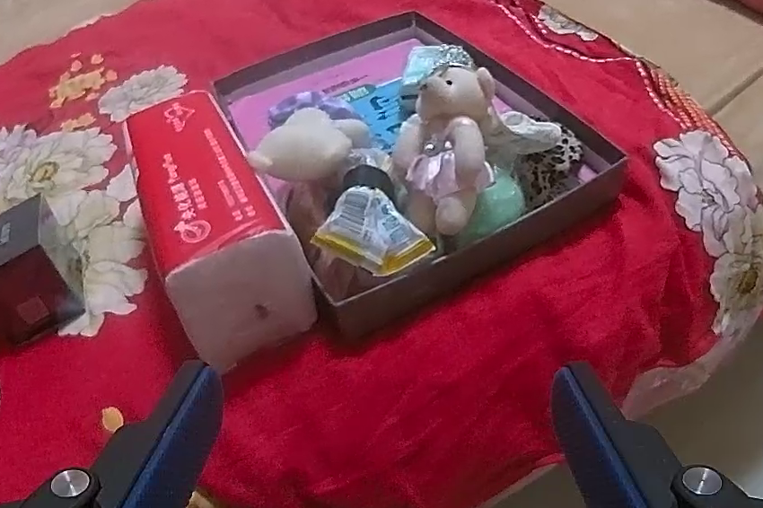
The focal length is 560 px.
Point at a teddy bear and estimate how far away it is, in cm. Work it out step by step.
Position in the image: (440, 153)
Edge pixels: (433, 235), (457, 66)
Apparent size = sqrt((457 - 433)^2 + (235 - 66)^2) = 171 px
True size: about 10.4 cm
Distance = focal length * true size / apparent size = 560 * 10.4 / 171 = 34.1 cm
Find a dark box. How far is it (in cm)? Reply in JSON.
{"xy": [26, 271], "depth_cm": 33.2}
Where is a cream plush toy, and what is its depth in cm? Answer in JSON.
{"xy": [311, 149], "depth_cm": 32.5}
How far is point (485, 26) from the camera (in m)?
0.561
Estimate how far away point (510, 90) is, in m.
0.460
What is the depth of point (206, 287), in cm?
27.2
